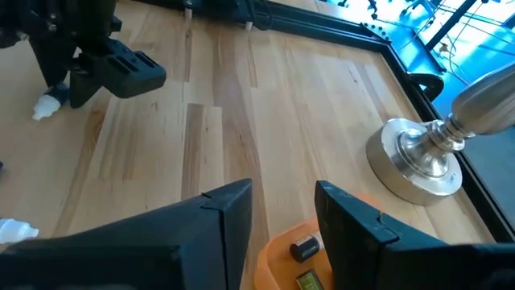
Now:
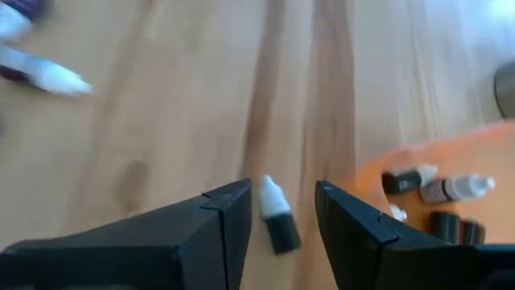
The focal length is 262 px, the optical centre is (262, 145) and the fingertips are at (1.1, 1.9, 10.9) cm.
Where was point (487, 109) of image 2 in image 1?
[364, 172]
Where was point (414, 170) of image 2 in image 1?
[313, 237]
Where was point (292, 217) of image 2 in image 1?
out of view
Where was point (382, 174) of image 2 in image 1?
[289, 246]
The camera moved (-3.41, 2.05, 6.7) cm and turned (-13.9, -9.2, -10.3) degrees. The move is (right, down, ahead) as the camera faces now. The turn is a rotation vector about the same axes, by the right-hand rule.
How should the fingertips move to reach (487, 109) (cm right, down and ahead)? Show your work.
Match in image 1: (364, 172)
Lens distortion: small
Without the rotation = (364, 172) rotated by (13.9, 9.2, 10.3) degrees = (414, 131)
Shift in x = 414 - 487 = -73 px
Pixels from centre = 414 - 262 = 152 px
Depth = (focal length * move right - pixels from centre * move ahead) / shift = (262 * (-3.41) - 152 * 6.7) / (-73) = (-893.42 - 1018.4) / (-73) = -1911.82 / (-73) = 26.2 cm
Right of the camera ~ 22.8 cm
Down from the camera ~ -3.7 cm
From the fingertips = (right, down, depth) - fingertips = (22.8, -3.7, 26.2) - (1.1, 1.9, 10.9) = (21.7, -5.6, 15.3) cm
Between the fingers? no
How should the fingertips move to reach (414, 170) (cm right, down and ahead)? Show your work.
Match in image 1: (313, 237)
Lens distortion: small
Without the rotation = (313, 237) rotated by (13.9, 9.2, 10.3) degrees = (342, 183)
Shift in x = 342 - 414 = -72 px
Pixels from centre = 342 - 262 = 80 px
Depth = (focal length * move right - pixels from centre * move ahead) / shift = (262 * (-3.41) - 80 * 6.7) / (-72) = (-893.42 - 536) / (-72) = -1429.42 / (-72) = 19.9 cm
Right of the camera ~ 11.7 cm
Down from the camera ~ 1.9 cm
From the fingertips = (right, down, depth) - fingertips = (11.7, 1.9, 19.9) - (1.1, 1.9, 10.9) = (10.6, 0.0, 9.0) cm
Between the fingers? no
